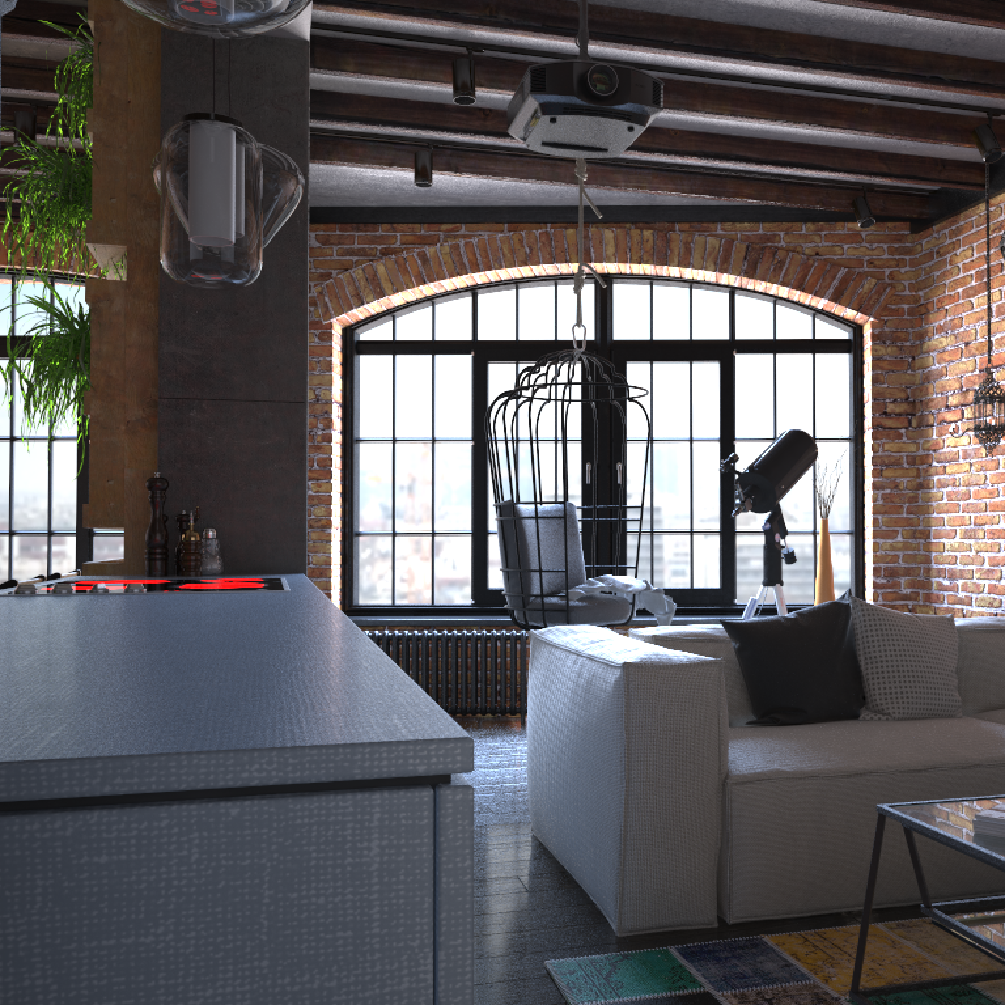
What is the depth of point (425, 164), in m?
5.162
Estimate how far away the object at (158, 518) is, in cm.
314.1
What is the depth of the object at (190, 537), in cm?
317.8
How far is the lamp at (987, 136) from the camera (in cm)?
483.3
